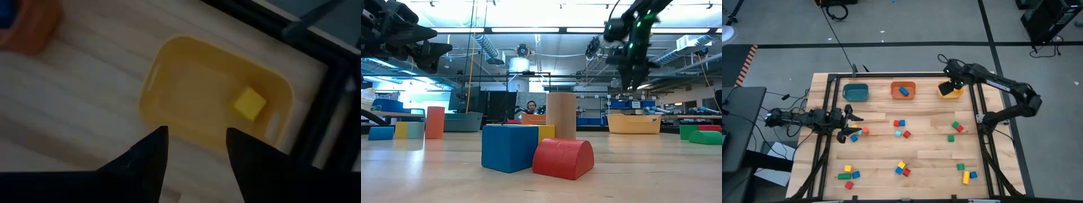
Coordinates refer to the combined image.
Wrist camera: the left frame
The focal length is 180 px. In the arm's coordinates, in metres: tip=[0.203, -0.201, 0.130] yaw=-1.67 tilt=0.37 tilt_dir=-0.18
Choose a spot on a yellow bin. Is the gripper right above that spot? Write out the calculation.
Yellow bin: pixel (214, 101)
Spot straight below the gripper: (186, 117)
Offset right in the picture ≈ 0.037 m
Offset up in the picture ≈ 0.021 m
Picture right, in the arm's axes = (cos(yaw), sin(yaw)) = (cos(-1.67), sin(-1.67)) = (-0.099, -0.995)
Picture up, in the arm's axes = (-sin(yaw), cos(yaw)) = (0.995, -0.099)
Move = offset right × picture right + offset up × picture up = 0.037 × (-0.099, -0.995) + 0.021 × (0.995, -0.099) = (0.017, -0.039) m
Target = tip + move = (0.203, -0.201) + (0.017, -0.039) = (0.220, -0.240) m
Length of the move = √(0.017² + (-0.039)²) = 0.043 m
Lined up (within 0.02 m)? 0.043 ≥ 0.02, so no
